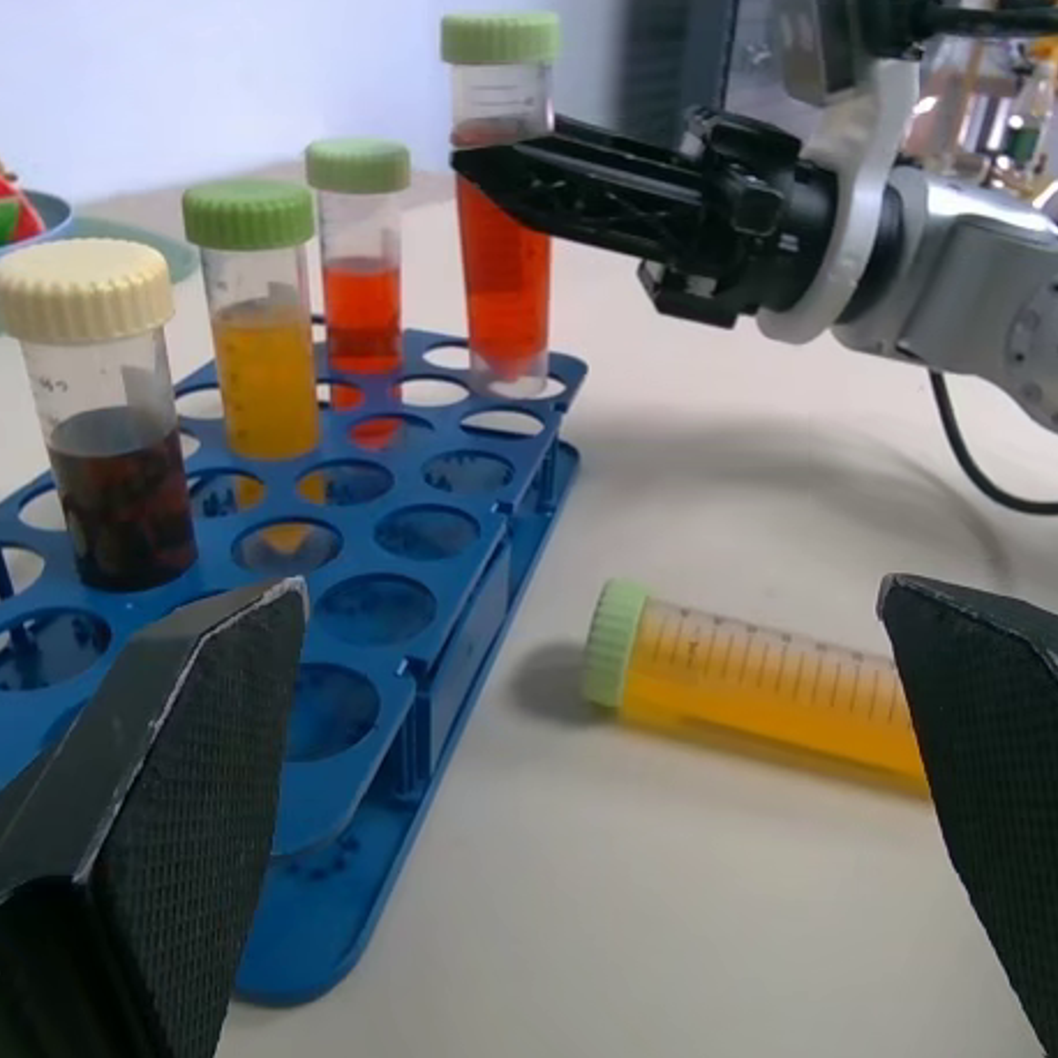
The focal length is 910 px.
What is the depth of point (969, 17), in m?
0.255
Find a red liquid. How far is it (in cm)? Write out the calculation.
Pixel: (504, 257)
Opposite edges: (502, 212), (516, 378)
Size in pixels = √((516 - 502)² + (378 - 212)²) = 167 px
True size ≈ 5.8 cm
Depth = focal length × true size / size in pixels = 910 × 5.8 / 167 = 31.6 cm
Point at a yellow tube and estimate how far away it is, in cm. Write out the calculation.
Pixel: (684, 673)
Opposite edges: (744, 752), (781, 631)
Size in pixels = √((781 - 744)² + (752 - 631)²) = 127 px
True size ≈ 3.4 cm
Depth = focal length × true size / size in pixels = 910 × 3.4 / 127 = 24.4 cm
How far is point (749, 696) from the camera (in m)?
0.239
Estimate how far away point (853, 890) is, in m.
0.204
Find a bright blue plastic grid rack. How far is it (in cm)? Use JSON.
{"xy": [416, 527], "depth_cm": 25.6}
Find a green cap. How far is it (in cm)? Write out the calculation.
Pixel: (243, 215)
Opposite edges: (183, 215), (313, 215)
Size in pixels = 313 - 183 = 130 px
True size ≈ 3.4 cm
Depth = focal length × true size / size in pixels = 910 × 3.4 / 130 = 23.8 cm
